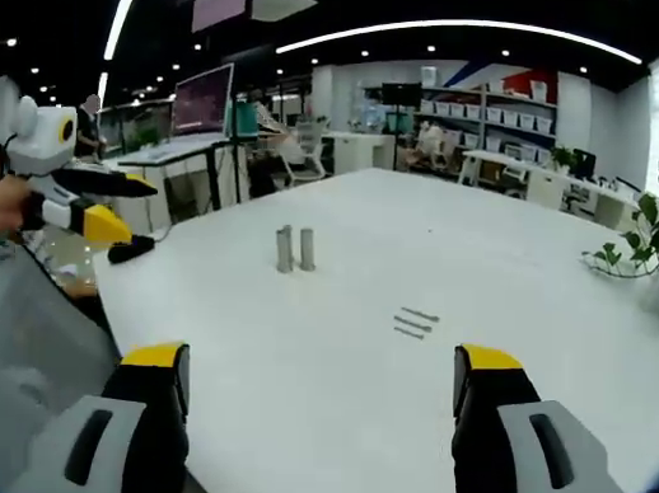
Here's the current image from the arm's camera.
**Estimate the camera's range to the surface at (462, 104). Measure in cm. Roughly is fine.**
419

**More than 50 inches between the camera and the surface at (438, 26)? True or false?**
true

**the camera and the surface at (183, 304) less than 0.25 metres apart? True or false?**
false

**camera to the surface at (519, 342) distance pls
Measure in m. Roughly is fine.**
0.26

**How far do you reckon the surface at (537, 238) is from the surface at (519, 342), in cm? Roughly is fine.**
43

